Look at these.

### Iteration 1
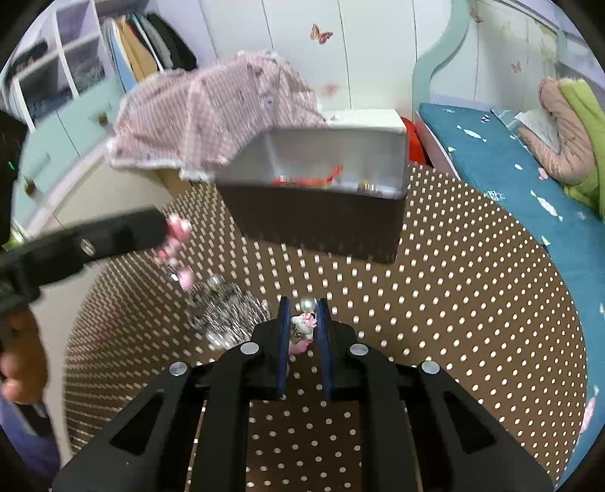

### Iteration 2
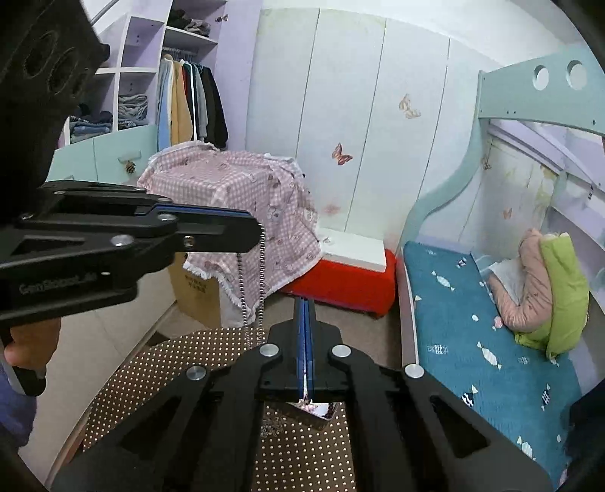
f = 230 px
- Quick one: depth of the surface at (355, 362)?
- 7.4 cm
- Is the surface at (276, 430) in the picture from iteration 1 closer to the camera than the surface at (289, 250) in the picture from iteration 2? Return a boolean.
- true
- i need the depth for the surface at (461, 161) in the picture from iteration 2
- 110.0 cm
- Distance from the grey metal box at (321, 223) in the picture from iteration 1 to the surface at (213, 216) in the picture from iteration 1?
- 14.7 cm
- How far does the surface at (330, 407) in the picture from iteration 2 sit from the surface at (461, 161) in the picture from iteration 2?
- 143.4 cm
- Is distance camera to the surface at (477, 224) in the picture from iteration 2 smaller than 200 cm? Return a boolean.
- true
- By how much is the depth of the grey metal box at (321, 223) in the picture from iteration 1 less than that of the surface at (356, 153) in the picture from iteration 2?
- 111.7 cm
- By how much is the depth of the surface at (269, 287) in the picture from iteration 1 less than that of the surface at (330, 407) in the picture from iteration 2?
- 12.8 cm
